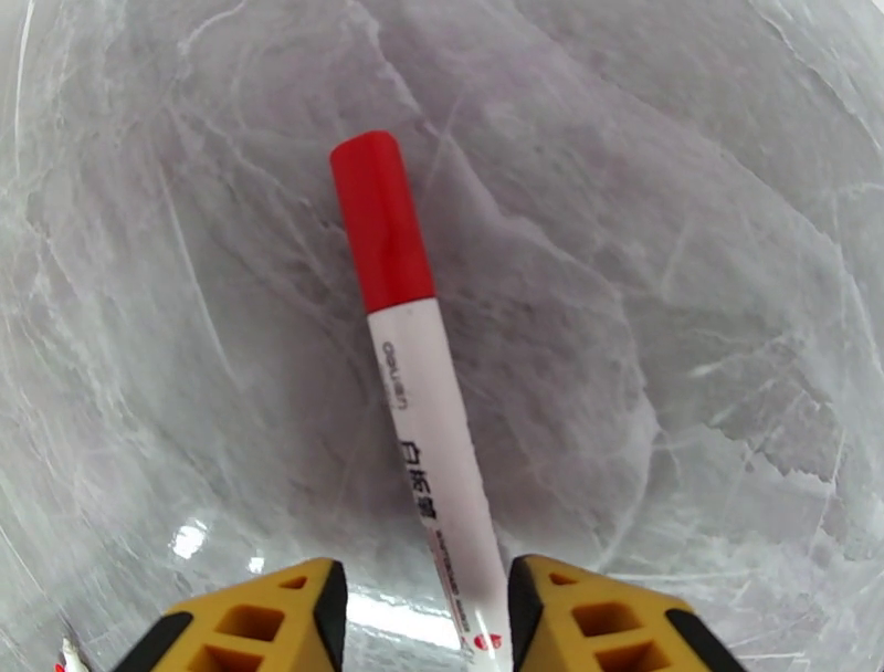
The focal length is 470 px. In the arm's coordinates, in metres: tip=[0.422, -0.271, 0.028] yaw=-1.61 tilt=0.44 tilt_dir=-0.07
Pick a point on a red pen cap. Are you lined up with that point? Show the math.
Red pen cap: pixel (381, 221)
Going straight down, the gripper lands at: (442, 562)
Gap right in the image ≈ -0.013 m
Gap up in the image ≈ 0.075 m
Image right, in the arm's axes = (cos(yaw), sin(yaw)) = (cos(-1.61), sin(-1.61)) = (-0.039, -0.999)
Image up, in the arm's axes = (-sin(yaw), cos(yaw)) = (0.999, -0.039)
Move = gap right · image right + gap up · image up = -0.013 · (-0.039, -0.999) + 0.075 · (0.999, -0.039) = (0.075, 0.010) m
Goal = tip + move = (0.422, -0.271) + (0.075, 0.010) = (0.497, -0.261) m
Length of the move = √(0.075² + 0.010²) = 0.076 m
Lined up (within 0.02 m)? 0.076 ≥ 0.02, so no
